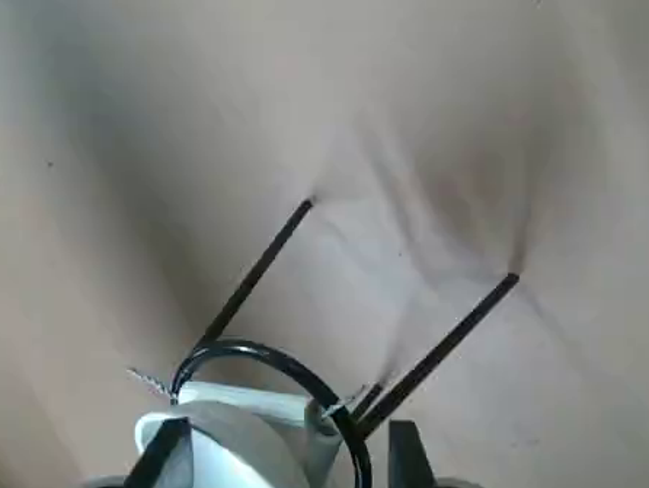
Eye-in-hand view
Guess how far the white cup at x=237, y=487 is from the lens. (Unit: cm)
16.0
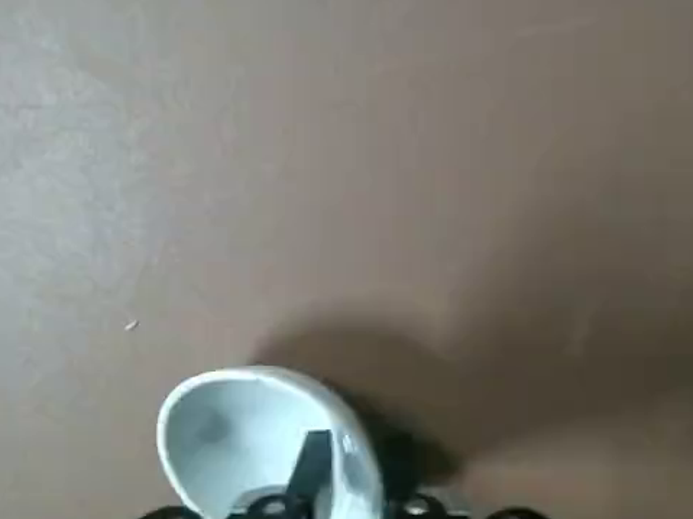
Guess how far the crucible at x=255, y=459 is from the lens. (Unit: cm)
16.1
